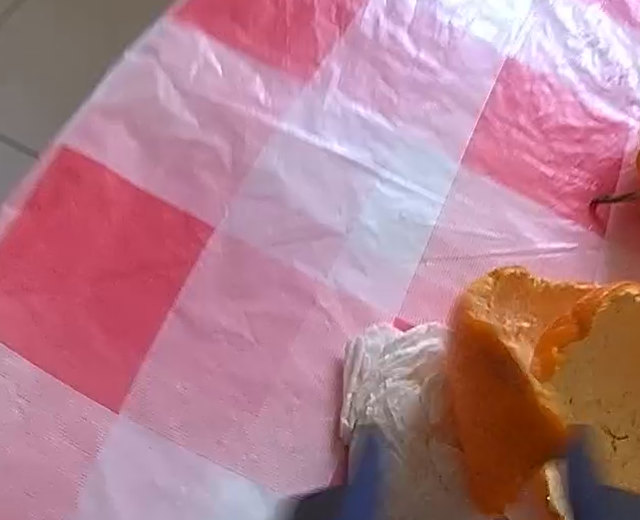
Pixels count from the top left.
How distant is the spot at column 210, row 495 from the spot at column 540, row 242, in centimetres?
12.2 cm

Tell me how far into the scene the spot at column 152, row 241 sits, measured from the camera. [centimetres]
16.4 cm

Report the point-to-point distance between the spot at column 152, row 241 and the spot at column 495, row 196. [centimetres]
10.4 cm

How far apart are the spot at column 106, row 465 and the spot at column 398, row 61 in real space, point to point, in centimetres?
15.4 cm

